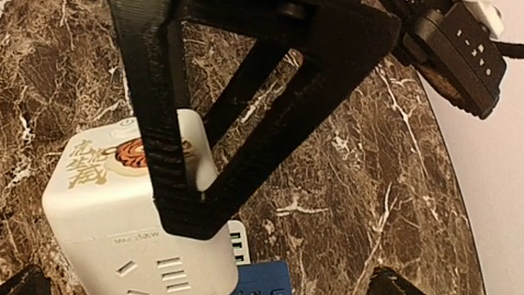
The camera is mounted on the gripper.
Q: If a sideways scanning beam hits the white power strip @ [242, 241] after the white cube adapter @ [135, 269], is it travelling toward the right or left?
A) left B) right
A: B
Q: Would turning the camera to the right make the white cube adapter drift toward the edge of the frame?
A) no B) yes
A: B
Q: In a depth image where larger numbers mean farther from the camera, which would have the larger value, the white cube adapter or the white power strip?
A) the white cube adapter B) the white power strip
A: B
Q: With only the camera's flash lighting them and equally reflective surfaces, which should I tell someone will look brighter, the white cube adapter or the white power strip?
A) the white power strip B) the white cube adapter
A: B
